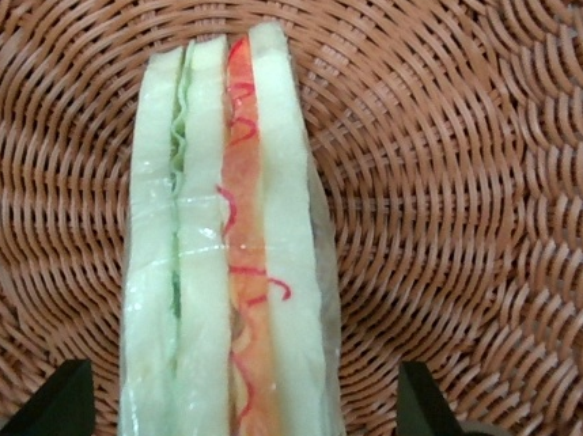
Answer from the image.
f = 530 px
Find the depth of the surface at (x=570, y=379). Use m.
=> 0.184 m
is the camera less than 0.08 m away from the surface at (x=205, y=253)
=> nope
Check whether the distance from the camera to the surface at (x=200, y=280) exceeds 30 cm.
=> nope
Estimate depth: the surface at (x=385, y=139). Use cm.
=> 19.3 cm
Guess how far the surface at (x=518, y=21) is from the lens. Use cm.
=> 17.0 cm
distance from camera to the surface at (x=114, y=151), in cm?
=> 20.2 cm
